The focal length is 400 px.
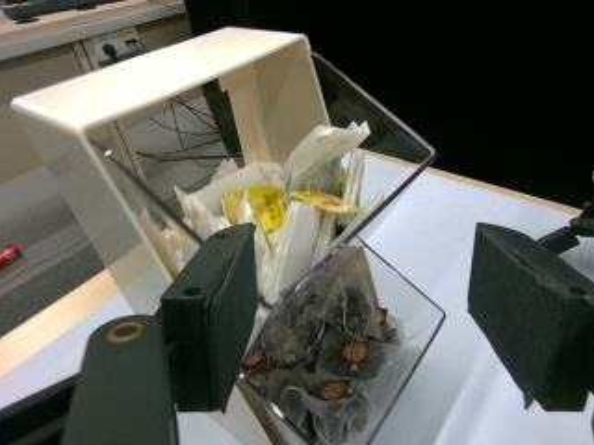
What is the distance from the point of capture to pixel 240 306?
0.088m

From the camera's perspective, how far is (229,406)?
0.268 meters

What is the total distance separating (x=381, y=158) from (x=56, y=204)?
1.992 metres

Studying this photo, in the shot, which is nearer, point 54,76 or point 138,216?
point 138,216

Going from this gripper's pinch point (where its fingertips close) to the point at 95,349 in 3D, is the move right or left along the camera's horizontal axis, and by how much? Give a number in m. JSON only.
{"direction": "left", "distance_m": 0.050}

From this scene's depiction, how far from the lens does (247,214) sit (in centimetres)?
19.6

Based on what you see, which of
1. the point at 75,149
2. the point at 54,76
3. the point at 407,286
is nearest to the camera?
the point at 75,149

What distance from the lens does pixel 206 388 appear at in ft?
0.247

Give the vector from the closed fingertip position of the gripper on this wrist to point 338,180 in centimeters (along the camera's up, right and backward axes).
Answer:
(3.0, 0.3, -10.5)

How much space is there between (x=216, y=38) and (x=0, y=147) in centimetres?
144.8

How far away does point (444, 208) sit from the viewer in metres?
0.488

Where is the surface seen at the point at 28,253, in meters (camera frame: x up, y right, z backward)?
(-0.117, -1.024, -1.632)

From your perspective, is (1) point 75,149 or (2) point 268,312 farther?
(1) point 75,149

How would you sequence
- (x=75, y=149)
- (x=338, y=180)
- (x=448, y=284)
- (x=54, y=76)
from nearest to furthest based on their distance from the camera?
(x=75, y=149) < (x=338, y=180) < (x=448, y=284) < (x=54, y=76)

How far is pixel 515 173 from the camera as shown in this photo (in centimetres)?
114.3

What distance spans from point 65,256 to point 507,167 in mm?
1576

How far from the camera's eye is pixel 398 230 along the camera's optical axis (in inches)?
18.40

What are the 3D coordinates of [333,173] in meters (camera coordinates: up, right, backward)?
(0.026, 0.019, -0.211)

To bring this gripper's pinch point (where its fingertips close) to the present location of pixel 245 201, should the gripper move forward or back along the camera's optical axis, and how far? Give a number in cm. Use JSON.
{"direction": "forward", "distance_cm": 9.1}

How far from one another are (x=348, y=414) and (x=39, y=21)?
1.616 m

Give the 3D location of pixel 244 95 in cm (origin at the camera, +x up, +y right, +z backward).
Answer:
(8.4, -3.4, -27.0)

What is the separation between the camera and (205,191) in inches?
8.98

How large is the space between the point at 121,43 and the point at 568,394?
5.603ft

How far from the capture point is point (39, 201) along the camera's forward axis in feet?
6.324

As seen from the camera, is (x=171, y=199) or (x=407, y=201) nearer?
(x=171, y=199)

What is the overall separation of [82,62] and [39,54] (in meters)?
0.124

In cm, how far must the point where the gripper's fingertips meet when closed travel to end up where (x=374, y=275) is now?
19.9
